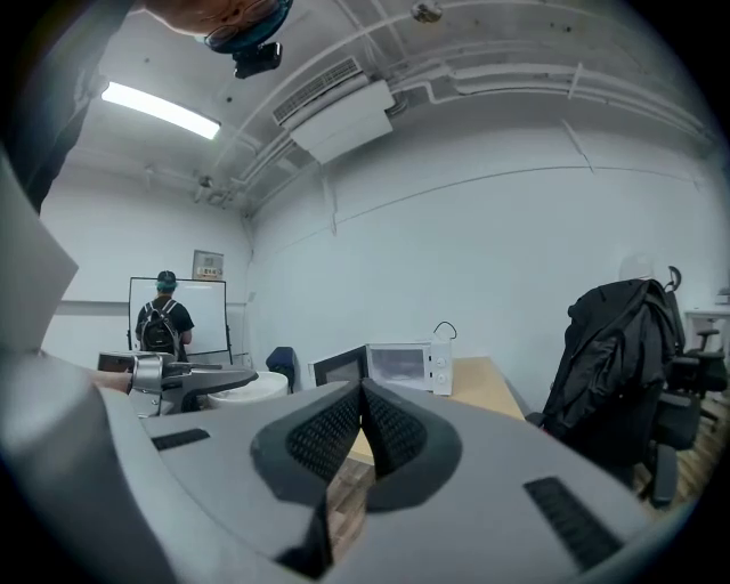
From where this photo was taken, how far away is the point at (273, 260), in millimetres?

Estimated at 2135 millimetres.

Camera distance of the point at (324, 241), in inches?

It's roughly 68.6 inches from the lens.

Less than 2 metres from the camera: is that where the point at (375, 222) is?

Yes

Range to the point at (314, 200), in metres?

I'd say 1.869 metres.

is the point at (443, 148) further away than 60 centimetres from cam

Yes

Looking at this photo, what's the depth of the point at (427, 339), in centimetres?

Estimated at 77.2 centimetres.

